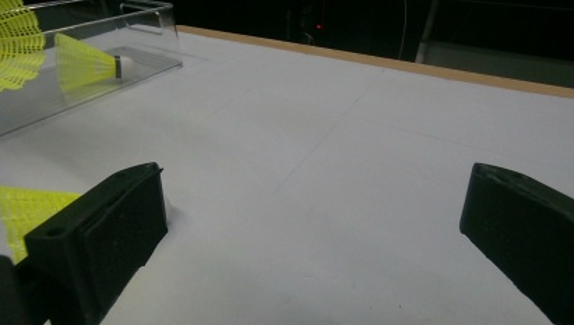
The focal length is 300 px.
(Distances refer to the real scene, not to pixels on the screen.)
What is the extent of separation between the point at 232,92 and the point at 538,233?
32.1 cm

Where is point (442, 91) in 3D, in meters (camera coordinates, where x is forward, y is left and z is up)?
(0.353, -0.181, 0.083)

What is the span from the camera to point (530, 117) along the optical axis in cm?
30.5

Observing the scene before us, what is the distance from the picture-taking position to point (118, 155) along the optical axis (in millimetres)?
254

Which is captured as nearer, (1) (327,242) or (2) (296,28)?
(1) (327,242)

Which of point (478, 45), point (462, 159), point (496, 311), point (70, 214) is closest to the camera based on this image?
point (70, 214)

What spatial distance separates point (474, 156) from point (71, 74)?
0.389 metres

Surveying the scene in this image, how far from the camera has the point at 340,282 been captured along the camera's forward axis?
0.162 metres

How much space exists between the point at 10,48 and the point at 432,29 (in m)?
1.580

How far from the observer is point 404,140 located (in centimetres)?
27.1

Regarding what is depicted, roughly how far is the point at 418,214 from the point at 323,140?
104 millimetres

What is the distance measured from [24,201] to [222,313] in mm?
111

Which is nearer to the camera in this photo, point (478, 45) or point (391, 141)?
point (391, 141)

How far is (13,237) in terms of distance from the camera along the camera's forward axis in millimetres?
148

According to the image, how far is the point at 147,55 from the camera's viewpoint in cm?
37.0

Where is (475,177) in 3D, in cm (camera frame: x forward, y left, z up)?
(8.4, -5.2, -0.4)

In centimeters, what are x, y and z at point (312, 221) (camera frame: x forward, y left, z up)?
(19.7, -1.6, -3.8)

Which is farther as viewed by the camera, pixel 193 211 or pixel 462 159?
pixel 462 159

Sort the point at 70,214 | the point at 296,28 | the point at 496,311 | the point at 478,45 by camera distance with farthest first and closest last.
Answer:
the point at 296,28, the point at 478,45, the point at 496,311, the point at 70,214

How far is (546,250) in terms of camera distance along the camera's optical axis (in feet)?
0.219

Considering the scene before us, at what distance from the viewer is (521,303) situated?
0.501 ft

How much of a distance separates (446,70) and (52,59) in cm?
45.4

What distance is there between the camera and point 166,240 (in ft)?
0.603
